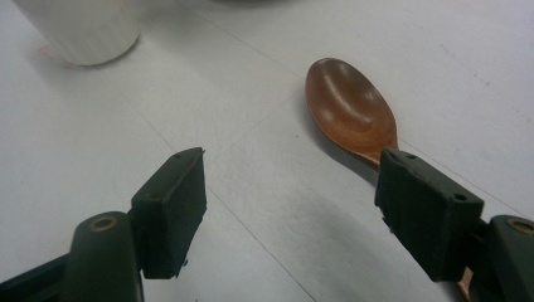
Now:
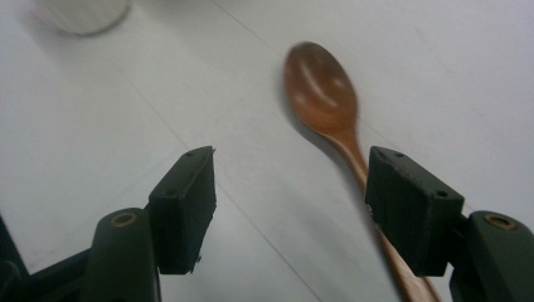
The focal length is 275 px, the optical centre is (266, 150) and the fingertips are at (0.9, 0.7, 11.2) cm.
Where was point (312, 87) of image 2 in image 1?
[341, 103]
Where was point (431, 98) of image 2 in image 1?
[474, 112]
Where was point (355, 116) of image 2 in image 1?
[392, 132]
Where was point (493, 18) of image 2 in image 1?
[521, 31]
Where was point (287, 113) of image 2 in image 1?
[313, 135]
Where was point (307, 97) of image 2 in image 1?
[336, 114]
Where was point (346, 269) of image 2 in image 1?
out of view
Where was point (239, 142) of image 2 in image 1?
[259, 167]
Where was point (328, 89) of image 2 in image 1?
[358, 106]
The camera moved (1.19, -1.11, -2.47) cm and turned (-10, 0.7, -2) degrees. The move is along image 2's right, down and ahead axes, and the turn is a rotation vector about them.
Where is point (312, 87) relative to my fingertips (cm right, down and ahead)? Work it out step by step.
Match in image 1: (341, 103)
Lens distortion: small
Without the rotation = (341, 103) rotated by (10, -0.7, 2) degrees = (343, 55)
Parallax in y = 55 - 87 = -32 px
Pixels from centre = 55 - 150 = -95 px
Depth = (focal length * move down - pixels from centre * move ahead) / parallax = (275 * (-1.11) - (-95) * (-2.47)) / (-32) = (-305.25 - 234.65) / (-32) = -539.9 / (-32) = 16.9 cm
Right of the camera = (x - centre x) * depth / focal length = (312 - 266) * 16.9 / 275 = 2.8 cm
Down from the camera = (y - centre y) * depth / focal length = (87 - 150) * 16.9 / 275 = -3.9 cm
From the fingertips = (right, down, depth) - fingertips = (2.8, -3.9, 16.9) - (0.9, 0.7, 11.2) = (1.9, -4.6, 5.7) cm
If I closed now, would that point be between the fingertips? no
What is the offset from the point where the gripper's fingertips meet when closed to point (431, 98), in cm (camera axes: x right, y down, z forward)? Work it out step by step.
Match in image 1: (474, 112)
Lens distortion: small
Without the rotation = (474, 112) rotated by (10, -0.7, 2) degrees = (479, 70)
Parallax in x = 479 - 431 = 48 px
Pixels from centre = 479 - 266 = 213 px
Depth = (focal length * move right - pixels from centre * move ahead) / parallax = (275 * 1.19 - 213 * (-2.47)) / 48 = (327.25 - (-526.11)) / 48 = 853.36 / 48 = 17.8 cm
Right of the camera = (x - centre x) * depth / focal length = (431 - 266) * 17.8 / 275 = 10.7 cm
Down from the camera = (y - centre y) * depth / focal length = (98 - 150) * 17.8 / 275 = -3.4 cm
From the fingertips = (right, down, depth) - fingertips = (10.7, -3.4, 17.8) - (0.9, 0.7, 11.2) = (9.8, -4.1, 6.6) cm
If I closed now, would that point be between the fingertips? no
